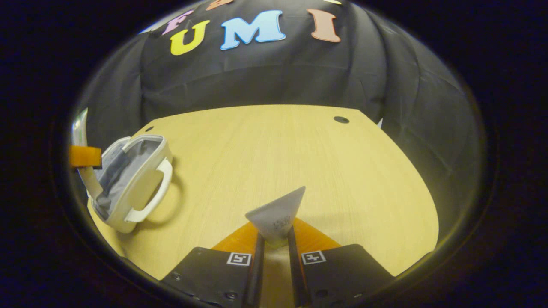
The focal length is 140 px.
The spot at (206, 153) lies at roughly 309 mm from the camera.
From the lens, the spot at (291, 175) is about 249 mm away.
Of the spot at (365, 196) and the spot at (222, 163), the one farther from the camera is the spot at (222, 163).
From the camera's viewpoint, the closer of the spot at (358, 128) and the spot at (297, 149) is the spot at (297, 149).
